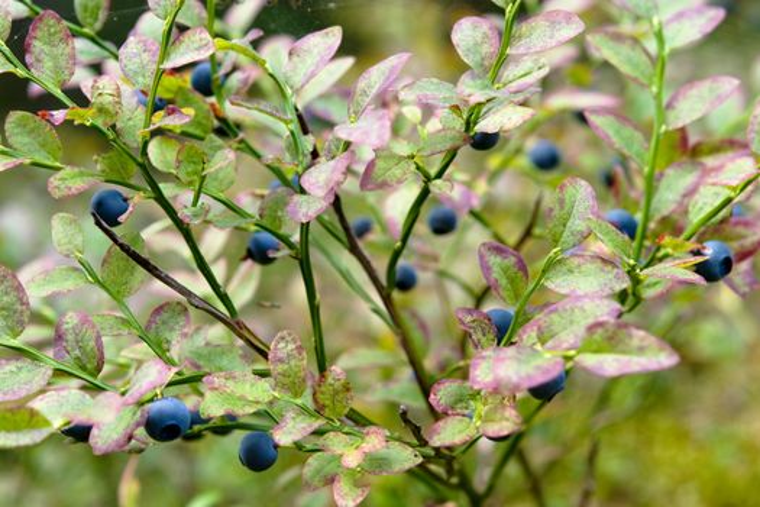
<question>Compute the real length of the pink-tinged leaf at x=566, y=322. Tell me briefly.</question>
<answer>Around 0.018 meters, longest side.</answer>
<question>how wide the green leaf at x=123, y=268 is? Tell me briefly.</question>
<answer>Probably around 0.009 meters.</answer>
<question>Between the pink-tinged leaf at x=566, y=322 and the green leaf at x=123, y=268, what's the distance? Tell me briefly.</question>
<answer>Close to 0.091 meters.</answer>
